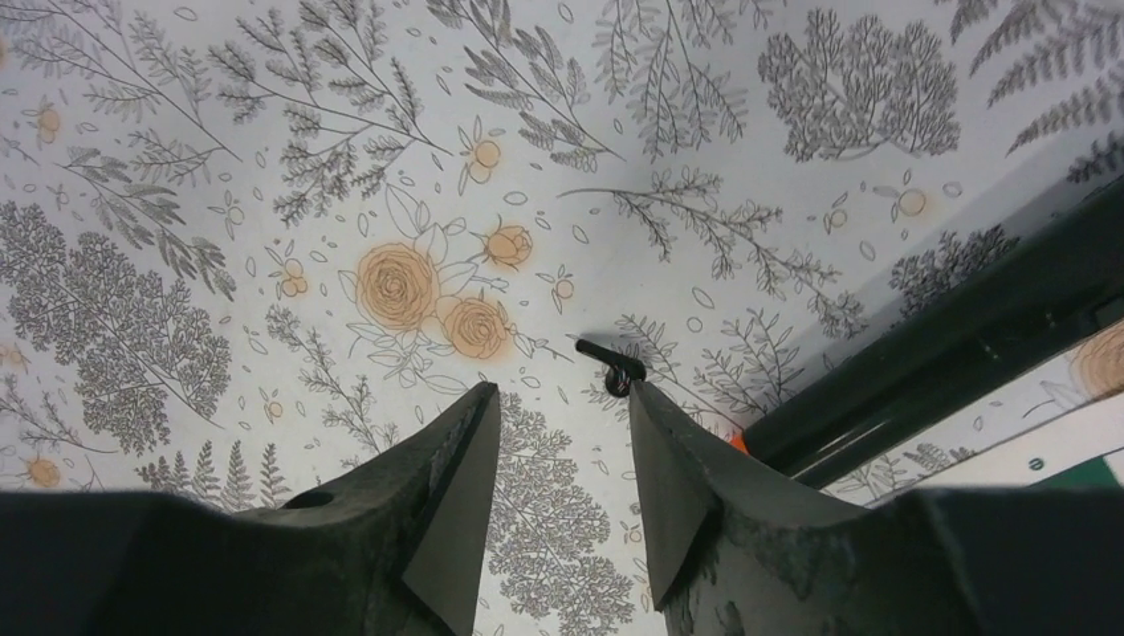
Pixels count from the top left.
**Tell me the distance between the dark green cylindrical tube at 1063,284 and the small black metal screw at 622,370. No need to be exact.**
15 cm

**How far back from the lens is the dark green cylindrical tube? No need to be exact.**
18 cm

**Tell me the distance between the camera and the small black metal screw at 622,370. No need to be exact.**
24 cm

